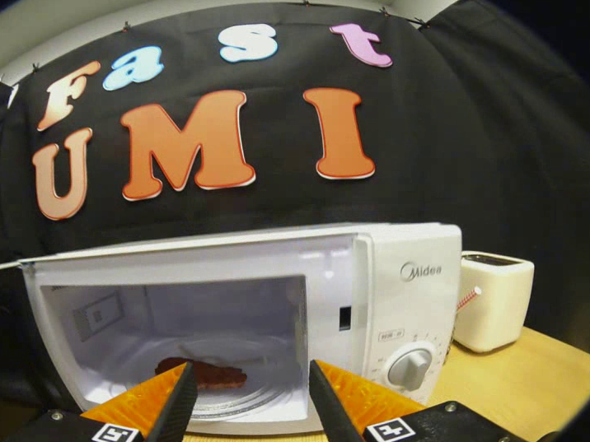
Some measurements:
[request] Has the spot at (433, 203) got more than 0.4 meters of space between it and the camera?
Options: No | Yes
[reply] Yes
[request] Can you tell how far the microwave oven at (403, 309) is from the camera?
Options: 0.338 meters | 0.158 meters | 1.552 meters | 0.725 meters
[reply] 0.158 meters
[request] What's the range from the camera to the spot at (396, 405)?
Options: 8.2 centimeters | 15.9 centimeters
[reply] 8.2 centimeters
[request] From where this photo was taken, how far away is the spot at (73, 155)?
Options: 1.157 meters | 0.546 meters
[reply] 0.546 meters
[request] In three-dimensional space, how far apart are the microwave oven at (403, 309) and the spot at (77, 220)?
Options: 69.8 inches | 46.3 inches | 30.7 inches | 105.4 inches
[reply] 30.7 inches
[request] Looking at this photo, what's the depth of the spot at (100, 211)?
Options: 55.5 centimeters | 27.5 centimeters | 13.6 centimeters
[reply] 55.5 centimeters
